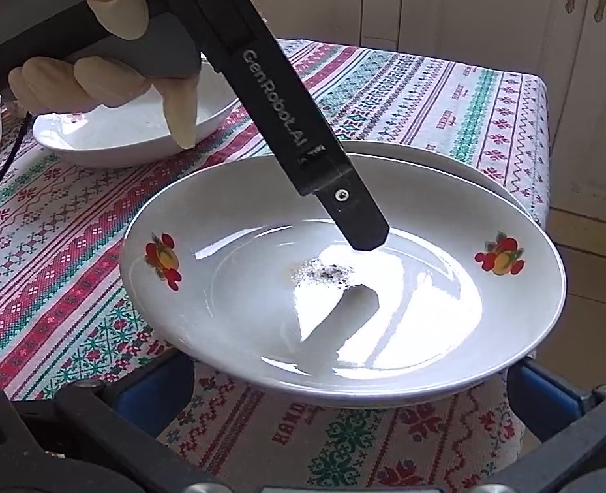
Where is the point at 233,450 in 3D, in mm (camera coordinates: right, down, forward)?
(-28, 78, 175)

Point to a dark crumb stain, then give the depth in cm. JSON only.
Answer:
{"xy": [320, 275], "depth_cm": 19.8}

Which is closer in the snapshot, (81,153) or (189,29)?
(189,29)

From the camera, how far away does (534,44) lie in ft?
2.788

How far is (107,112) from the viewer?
1.377 feet

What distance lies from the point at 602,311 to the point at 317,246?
38.37 inches

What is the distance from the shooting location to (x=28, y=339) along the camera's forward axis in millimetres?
219

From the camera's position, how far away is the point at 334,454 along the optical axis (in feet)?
0.566

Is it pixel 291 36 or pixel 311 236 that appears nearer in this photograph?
pixel 311 236

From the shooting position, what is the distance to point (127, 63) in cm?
17.7

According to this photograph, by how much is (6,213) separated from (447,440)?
1.062 feet

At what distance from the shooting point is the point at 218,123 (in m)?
0.348

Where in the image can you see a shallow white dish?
(128, 135)

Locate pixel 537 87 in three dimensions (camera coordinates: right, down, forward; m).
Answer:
(0.242, -0.167, 0.448)

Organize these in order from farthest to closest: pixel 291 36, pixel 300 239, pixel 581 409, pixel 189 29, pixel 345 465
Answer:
1. pixel 291 36
2. pixel 300 239
3. pixel 345 465
4. pixel 189 29
5. pixel 581 409

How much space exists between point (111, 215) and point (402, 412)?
21.6cm

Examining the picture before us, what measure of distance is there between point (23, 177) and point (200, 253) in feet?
0.805

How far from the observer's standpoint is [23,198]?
1.072ft

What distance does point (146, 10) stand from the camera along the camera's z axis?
0.520 ft
